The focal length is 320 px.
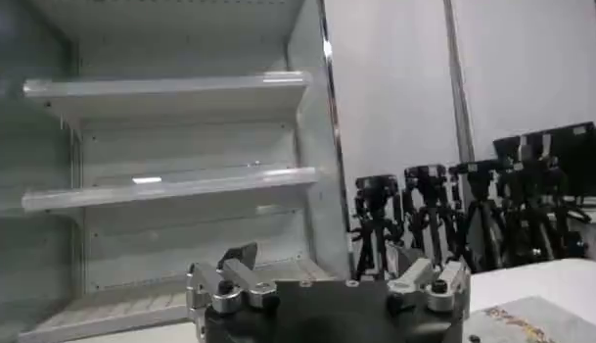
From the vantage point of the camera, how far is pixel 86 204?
98.8cm

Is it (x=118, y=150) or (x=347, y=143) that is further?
(x=347, y=143)

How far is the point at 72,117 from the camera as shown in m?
1.277

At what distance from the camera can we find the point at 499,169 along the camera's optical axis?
1347 millimetres

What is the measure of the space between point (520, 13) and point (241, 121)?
2.095 m

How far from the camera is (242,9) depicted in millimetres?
1323

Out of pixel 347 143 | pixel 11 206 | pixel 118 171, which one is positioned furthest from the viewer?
pixel 347 143

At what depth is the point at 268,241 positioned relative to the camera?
1.410m

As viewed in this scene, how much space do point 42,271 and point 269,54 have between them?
1.258 m

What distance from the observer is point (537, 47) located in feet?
7.123

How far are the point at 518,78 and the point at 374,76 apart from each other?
40.90 inches

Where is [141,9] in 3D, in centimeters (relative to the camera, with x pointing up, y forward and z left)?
(62.5, 125.0, 60.4)

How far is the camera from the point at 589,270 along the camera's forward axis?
0.685 metres

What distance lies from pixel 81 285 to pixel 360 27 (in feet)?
6.211

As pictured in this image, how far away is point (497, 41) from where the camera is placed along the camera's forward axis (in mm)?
2111

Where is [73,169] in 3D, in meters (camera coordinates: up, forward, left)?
(0.010, 1.303, 0.900)

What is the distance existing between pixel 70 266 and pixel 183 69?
93.5cm

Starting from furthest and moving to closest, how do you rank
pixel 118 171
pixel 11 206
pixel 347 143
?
pixel 347 143, pixel 118 171, pixel 11 206

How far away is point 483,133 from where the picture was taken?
2.008 m

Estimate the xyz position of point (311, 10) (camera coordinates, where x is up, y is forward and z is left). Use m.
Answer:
(0.589, 1.180, -0.051)

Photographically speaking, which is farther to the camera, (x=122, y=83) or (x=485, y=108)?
(x=485, y=108)

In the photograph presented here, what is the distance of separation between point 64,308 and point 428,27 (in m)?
2.315
